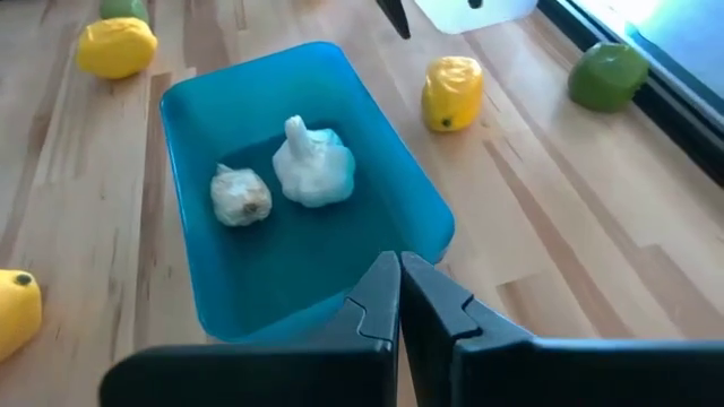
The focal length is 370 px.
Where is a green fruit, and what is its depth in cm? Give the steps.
Pixel: (609, 72)
Edges: (581, 58), (632, 96)
Span in pixels = √((632 - 581)² + (96 - 58)²) = 64 px
Real span ≈ 4.9 cm
Depth = focal length × real span / span in pixels = 370 × 4.9 / 64 = 28.3 cm
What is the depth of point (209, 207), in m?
0.243
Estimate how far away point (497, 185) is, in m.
0.268
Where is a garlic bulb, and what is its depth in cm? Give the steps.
Pixel: (240, 191)
Edges: (210, 195), (269, 195)
Span in pixels = 269 - 210 = 59 px
Real span ≈ 3.6 cm
Depth = focal length × real span / span in pixels = 370 × 3.6 / 59 = 22.6 cm
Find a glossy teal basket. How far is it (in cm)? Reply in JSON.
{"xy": [277, 267], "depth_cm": 23.9}
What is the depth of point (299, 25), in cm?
39.2
